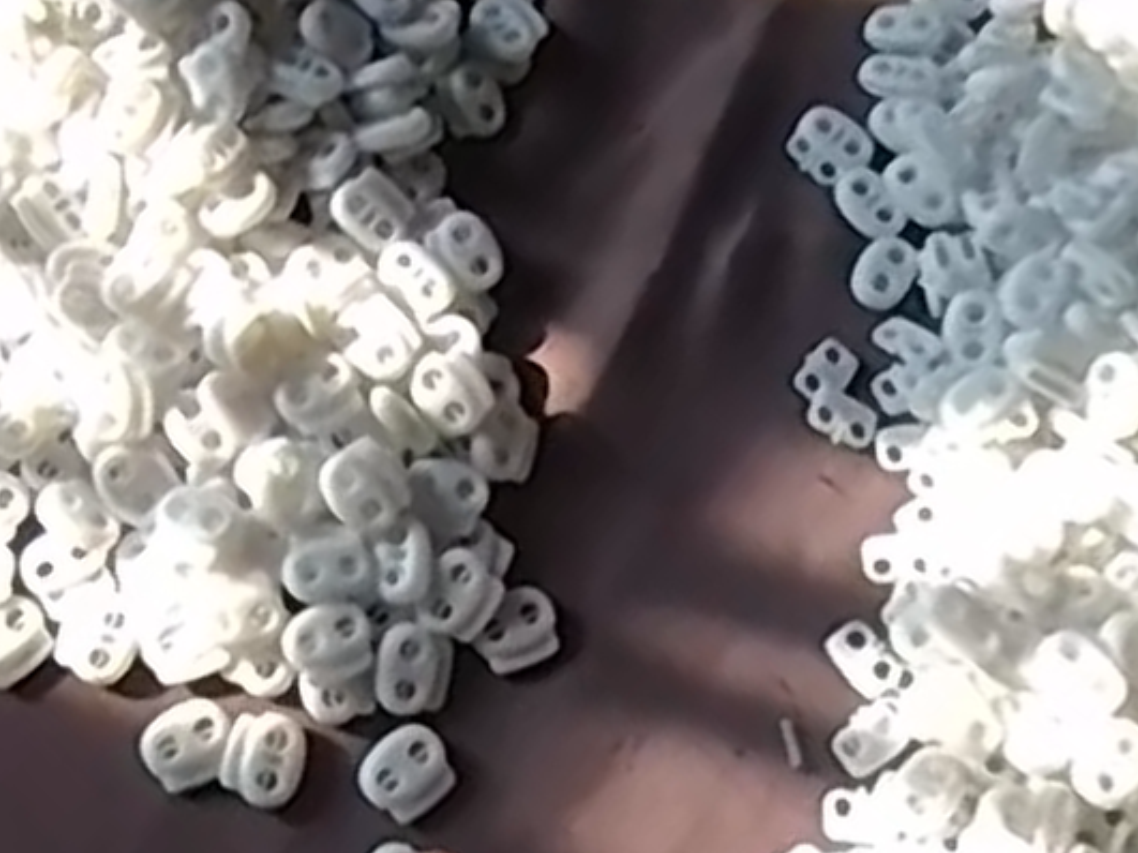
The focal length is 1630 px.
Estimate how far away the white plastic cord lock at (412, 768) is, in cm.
39.9
